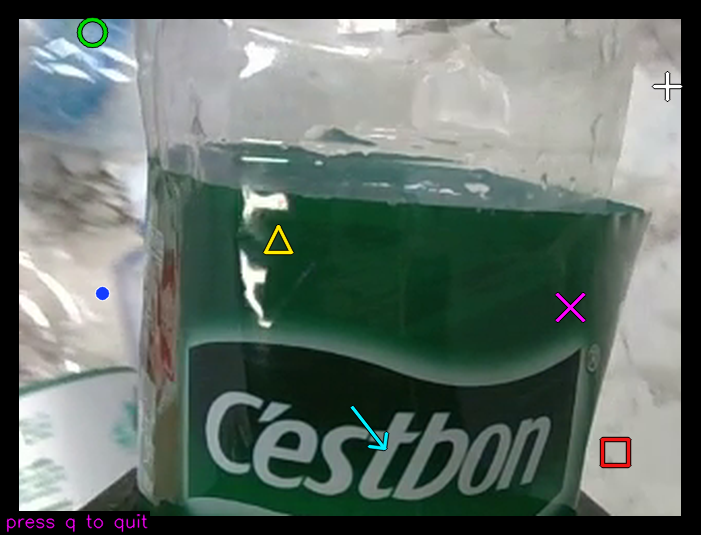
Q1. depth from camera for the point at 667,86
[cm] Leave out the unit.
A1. 26.6

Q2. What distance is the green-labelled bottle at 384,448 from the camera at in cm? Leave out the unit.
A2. 8.6

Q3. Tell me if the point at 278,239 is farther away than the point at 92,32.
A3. no

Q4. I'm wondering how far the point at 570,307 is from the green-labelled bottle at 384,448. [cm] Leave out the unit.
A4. 2.4

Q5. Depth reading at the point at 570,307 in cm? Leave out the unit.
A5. 9.0

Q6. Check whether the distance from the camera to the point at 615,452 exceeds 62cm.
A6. no

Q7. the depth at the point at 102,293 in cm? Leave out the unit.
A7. 33.9

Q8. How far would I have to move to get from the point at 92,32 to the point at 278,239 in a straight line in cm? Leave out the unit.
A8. 23.5

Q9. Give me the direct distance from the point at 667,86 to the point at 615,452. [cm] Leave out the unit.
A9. 10.9

